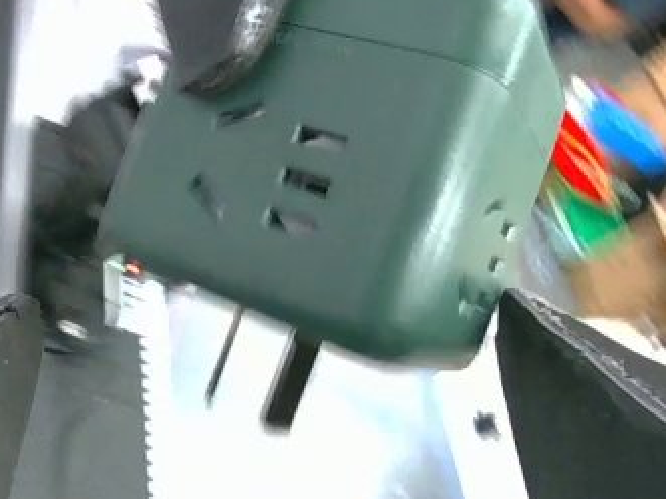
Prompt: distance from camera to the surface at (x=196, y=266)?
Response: 0.118m

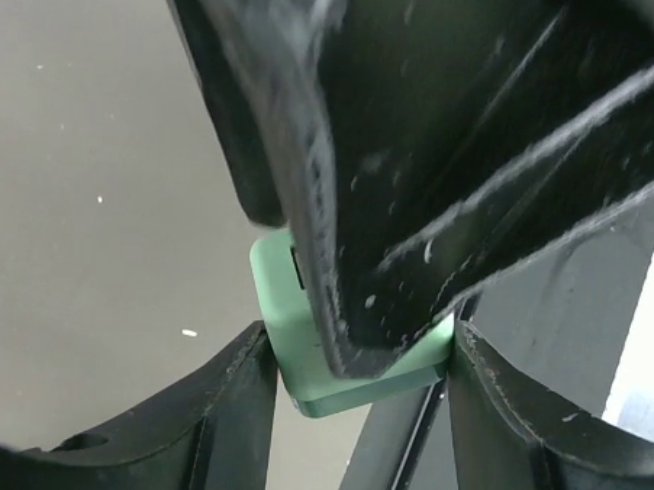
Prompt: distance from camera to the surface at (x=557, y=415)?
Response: 0.083m

